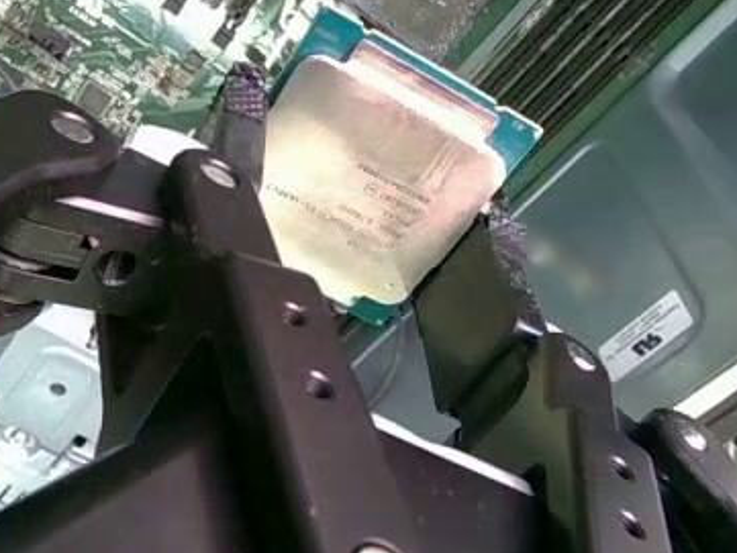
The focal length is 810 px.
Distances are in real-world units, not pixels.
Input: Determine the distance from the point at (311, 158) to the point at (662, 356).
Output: 140 millimetres
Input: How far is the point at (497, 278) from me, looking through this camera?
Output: 139 millimetres
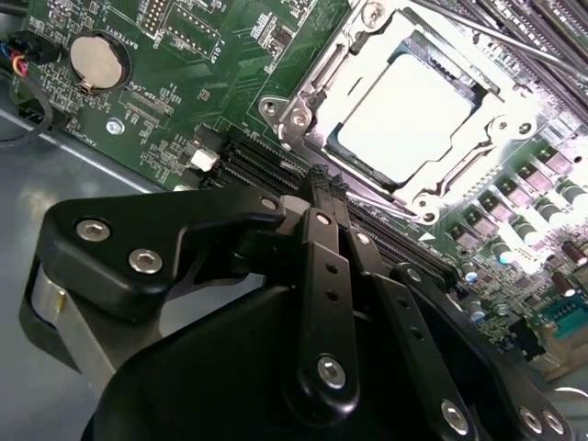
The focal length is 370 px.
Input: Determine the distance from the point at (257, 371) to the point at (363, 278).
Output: 47 millimetres
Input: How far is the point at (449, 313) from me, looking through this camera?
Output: 104 millimetres
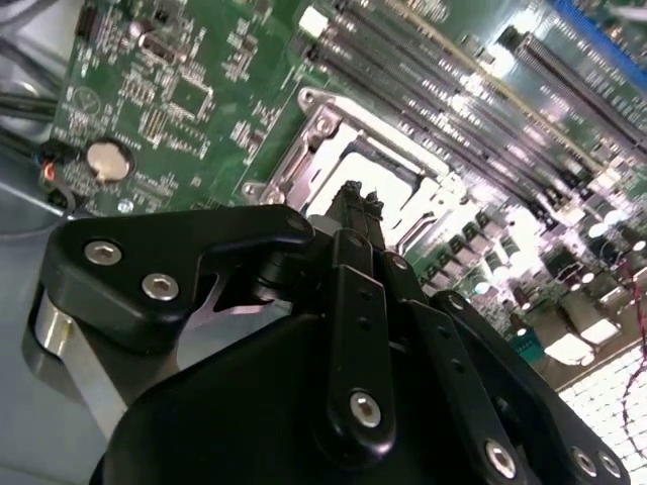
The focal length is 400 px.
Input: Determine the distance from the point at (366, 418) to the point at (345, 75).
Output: 147 millimetres
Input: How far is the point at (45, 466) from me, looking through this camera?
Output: 133 millimetres
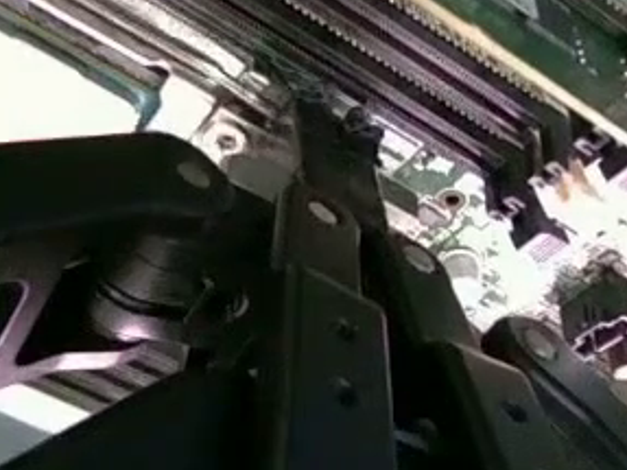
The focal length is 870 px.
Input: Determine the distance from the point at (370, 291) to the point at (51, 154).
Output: 45 millimetres
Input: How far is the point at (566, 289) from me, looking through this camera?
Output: 185 millimetres
